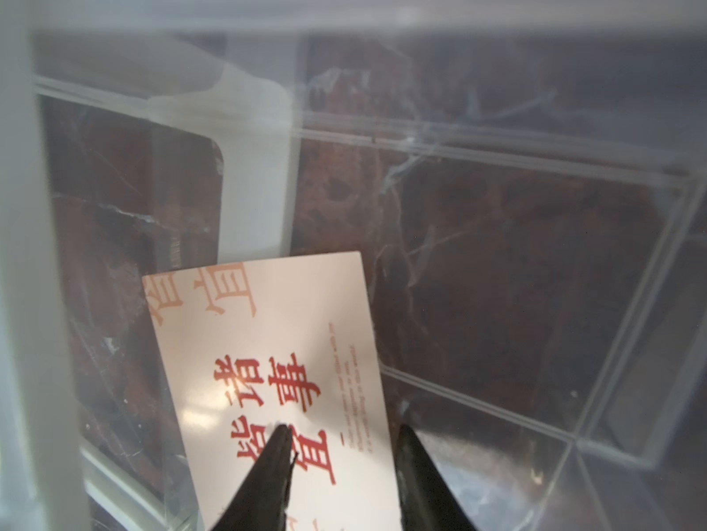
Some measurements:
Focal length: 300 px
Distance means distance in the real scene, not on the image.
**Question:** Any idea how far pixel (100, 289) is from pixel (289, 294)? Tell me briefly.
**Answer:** Roughly 12.3 cm in a straight line.

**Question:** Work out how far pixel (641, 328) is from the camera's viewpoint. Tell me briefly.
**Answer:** Estimated at 7.4 cm.

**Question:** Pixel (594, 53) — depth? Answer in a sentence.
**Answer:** The depth is 6.7 cm.

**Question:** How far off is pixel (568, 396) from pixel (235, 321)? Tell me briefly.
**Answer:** Close to 10.2 cm.

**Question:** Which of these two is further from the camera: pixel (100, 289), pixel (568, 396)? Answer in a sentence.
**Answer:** Pixel (100, 289) is further away.

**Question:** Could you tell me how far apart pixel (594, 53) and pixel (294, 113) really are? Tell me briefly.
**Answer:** Estimated: 7.5 cm.

